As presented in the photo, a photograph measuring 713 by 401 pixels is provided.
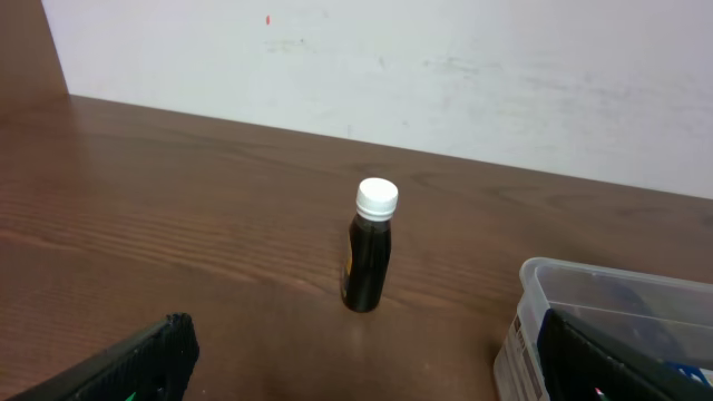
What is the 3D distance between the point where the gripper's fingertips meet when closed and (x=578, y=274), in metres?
0.20

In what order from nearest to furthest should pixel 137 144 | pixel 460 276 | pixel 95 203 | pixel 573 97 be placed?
pixel 460 276 → pixel 95 203 → pixel 137 144 → pixel 573 97

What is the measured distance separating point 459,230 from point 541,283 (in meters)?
0.20

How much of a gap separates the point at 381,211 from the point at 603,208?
438 millimetres

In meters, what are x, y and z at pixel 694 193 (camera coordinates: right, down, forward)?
(0.567, -0.014, 0.607)

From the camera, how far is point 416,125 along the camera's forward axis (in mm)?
596

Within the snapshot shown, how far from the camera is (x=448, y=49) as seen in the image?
531 millimetres

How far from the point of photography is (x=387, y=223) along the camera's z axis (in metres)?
0.27

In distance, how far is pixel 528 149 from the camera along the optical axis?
1.956ft

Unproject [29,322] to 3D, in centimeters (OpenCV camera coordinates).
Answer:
(-24.1, 8.8, 26.2)

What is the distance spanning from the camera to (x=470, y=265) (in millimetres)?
382

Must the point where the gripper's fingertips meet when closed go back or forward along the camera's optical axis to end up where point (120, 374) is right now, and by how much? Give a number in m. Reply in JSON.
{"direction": "back", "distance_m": 0.028}

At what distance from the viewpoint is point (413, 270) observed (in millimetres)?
364

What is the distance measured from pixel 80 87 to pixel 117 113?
10.5 cm

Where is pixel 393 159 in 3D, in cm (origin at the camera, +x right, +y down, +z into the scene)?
(5.4, -6.7, 57.9)

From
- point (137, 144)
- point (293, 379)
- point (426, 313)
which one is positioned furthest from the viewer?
point (137, 144)

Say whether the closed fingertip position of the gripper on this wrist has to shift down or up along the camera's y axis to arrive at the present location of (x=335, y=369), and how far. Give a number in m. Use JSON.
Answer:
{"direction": "down", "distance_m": 0.088}

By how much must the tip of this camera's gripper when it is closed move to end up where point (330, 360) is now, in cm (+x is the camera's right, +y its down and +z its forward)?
(-2.1, 8.4, 17.3)

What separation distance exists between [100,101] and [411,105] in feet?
1.77

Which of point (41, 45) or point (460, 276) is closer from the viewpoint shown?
point (460, 276)

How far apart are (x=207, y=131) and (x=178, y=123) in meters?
0.06

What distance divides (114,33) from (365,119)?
0.42 meters

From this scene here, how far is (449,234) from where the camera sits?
0.42m

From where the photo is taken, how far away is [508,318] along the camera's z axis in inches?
12.84

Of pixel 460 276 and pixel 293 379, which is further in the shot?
pixel 460 276

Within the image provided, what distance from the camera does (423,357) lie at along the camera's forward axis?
0.28 m

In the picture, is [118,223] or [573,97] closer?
[118,223]
